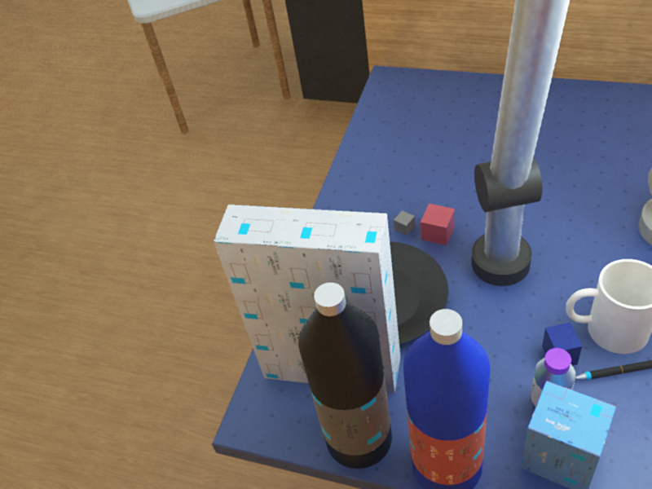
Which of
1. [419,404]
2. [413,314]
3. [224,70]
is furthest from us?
[224,70]

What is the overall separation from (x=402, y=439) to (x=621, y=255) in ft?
1.473

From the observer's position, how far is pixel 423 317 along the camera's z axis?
103.8 cm

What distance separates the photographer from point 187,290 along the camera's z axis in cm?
200.0

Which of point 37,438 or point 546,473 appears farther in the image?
point 37,438

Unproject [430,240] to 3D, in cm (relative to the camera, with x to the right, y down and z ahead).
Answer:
(16.9, -0.6, 114.5)

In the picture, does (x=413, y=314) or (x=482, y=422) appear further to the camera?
(x=413, y=314)

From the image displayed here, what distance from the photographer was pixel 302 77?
2.444 metres

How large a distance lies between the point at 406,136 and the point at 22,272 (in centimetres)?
136.2

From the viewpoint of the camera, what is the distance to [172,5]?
2.150m

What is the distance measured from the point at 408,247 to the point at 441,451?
1.331ft

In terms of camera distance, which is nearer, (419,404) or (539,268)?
(419,404)

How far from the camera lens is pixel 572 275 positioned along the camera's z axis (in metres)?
1.067

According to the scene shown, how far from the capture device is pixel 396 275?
110.5 cm

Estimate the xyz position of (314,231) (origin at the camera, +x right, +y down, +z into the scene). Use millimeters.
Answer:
(-12, -15, 787)

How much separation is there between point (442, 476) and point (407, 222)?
443 millimetres

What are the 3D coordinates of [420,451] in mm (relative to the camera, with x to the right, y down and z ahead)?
(107, 235, 808)

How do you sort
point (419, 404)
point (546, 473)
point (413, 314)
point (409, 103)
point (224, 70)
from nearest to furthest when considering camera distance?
point (419, 404), point (546, 473), point (413, 314), point (409, 103), point (224, 70)

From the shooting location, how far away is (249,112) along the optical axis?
8.220 ft

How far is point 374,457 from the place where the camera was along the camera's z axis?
0.897 metres

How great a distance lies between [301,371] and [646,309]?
45.5cm

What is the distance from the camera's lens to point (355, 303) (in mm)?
833

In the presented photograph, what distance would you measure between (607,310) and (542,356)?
11.3cm
